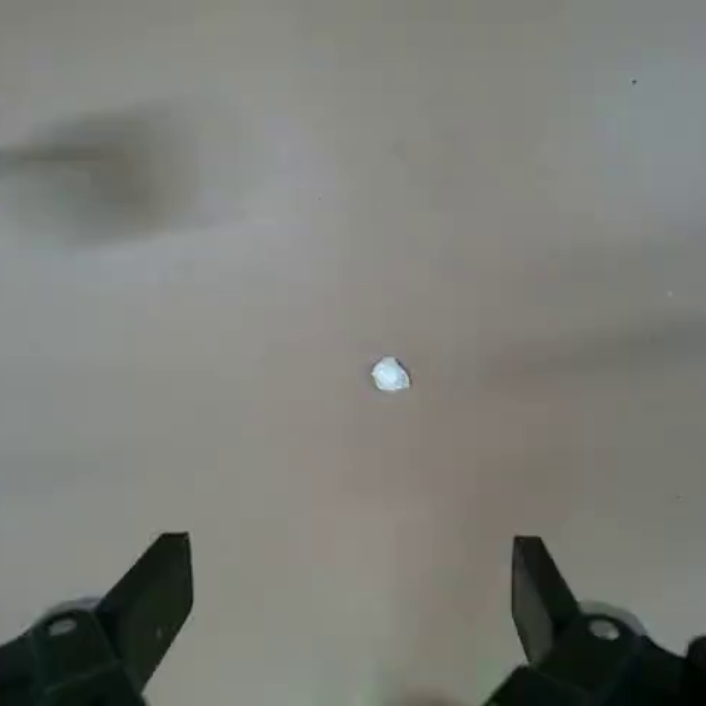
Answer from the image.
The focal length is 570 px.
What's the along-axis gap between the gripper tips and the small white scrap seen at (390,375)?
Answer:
414 millimeters.
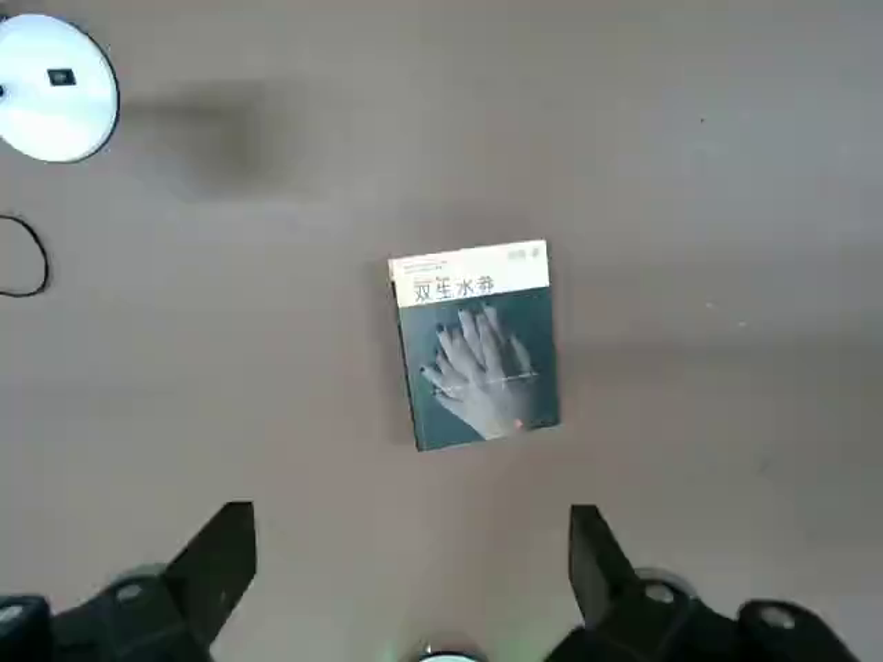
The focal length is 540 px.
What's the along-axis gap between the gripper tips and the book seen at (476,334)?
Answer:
420 millimeters.
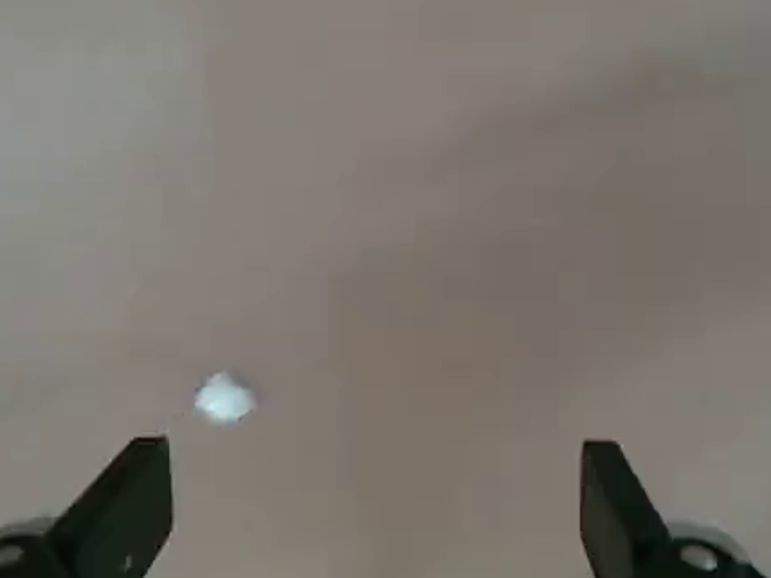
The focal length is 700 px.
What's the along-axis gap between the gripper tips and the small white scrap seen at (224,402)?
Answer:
329 millimeters.
